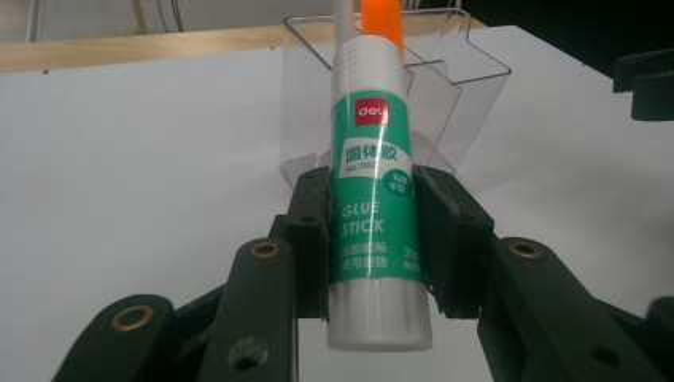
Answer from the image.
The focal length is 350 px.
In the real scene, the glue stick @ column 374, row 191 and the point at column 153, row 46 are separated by 40.0 centimetres, point to point.
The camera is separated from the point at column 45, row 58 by 33.7 centimetres.
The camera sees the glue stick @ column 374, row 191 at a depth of 8.3 centimetres.
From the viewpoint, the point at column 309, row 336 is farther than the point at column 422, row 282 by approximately 9.0 centimetres.
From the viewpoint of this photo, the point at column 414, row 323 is 7.3 centimetres away.
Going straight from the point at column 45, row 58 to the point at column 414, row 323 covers 43.3 centimetres.
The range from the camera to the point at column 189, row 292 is 17.6 centimetres.
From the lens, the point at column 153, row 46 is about 38.1 centimetres away.
